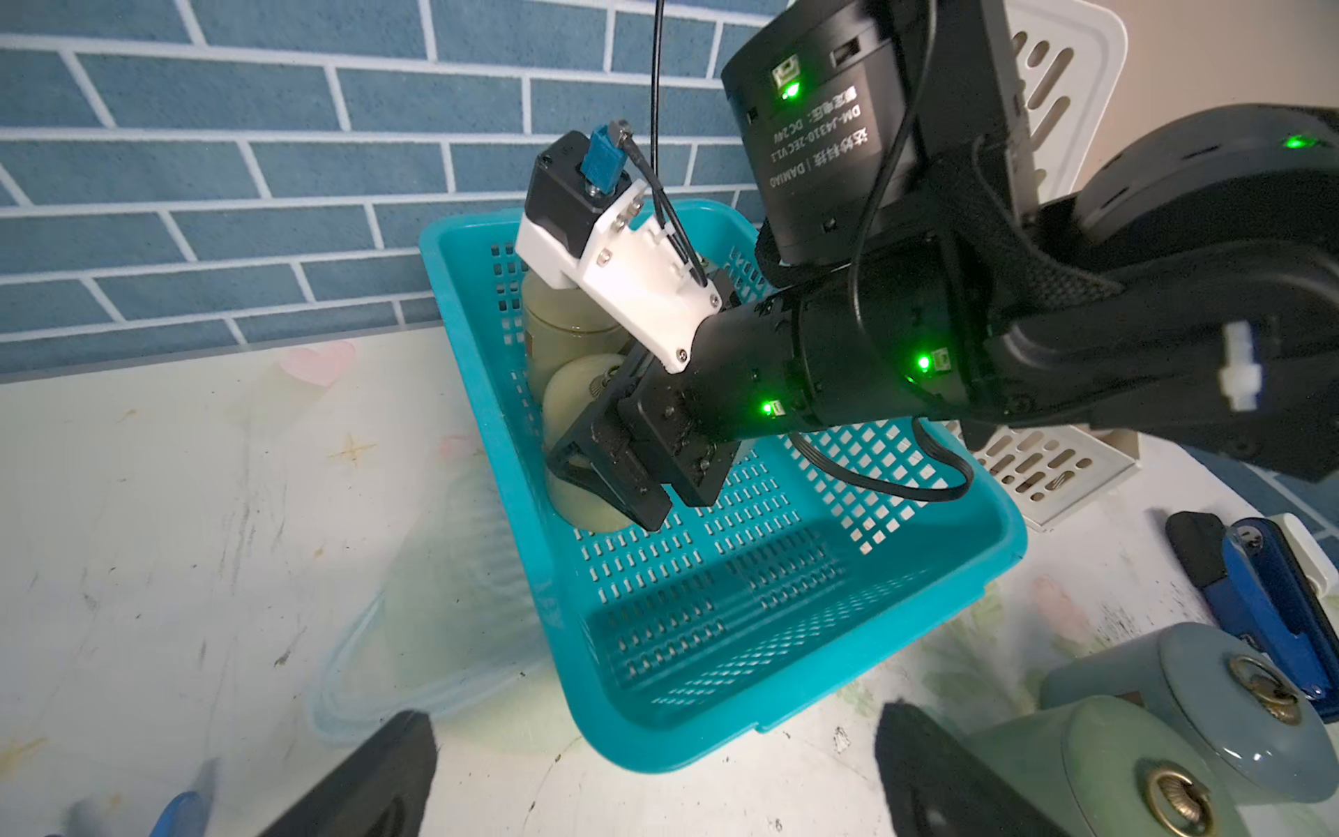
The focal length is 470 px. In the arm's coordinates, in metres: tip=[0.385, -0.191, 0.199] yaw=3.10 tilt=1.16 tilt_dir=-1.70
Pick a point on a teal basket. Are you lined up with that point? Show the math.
Teal basket: pixel (713, 620)
Where the gripper would land if lowered straight down: (609, 771)
Gap right in the picture ≈ 0.074 m
Gap up in the picture ≈ 0.091 m
Picture right, in the arm's axes = (cos(yaw), sin(yaw)) = (cos(3.10), sin(3.10)) = (-0.999, 0.042)
Picture up, in the arm's axes = (-sin(yaw), cos(yaw)) = (-0.042, -0.999)
Move = gap right × picture right + gap up × picture up = 0.074 × (-0.999, 0.042) + 0.091 × (-0.042, -0.999) = (-0.078, -0.088) m
Target = tip + move = (0.385, -0.191) + (-0.078, -0.088) = (0.307, -0.279) m
Distance to move = √((-0.078)² + (-0.088)²) = 0.118 m
Lined up (within 0.02 m)? 0.118 ≥ 0.02, so no
